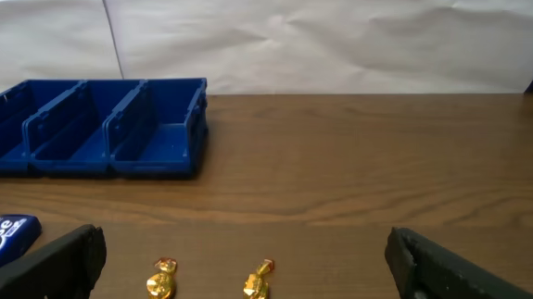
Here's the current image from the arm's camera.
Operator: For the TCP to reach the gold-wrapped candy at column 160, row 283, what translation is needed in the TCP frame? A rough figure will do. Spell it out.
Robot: eight centimetres to the left, sixteen centimetres down, nine centimetres forward
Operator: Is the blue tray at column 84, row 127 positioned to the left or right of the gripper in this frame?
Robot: left
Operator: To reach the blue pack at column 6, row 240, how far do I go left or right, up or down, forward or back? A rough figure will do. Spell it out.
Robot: twenty-two centimetres to the left, fourteen centimetres down, twelve centimetres forward
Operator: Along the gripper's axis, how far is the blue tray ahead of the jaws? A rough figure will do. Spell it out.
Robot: thirty-two centimetres
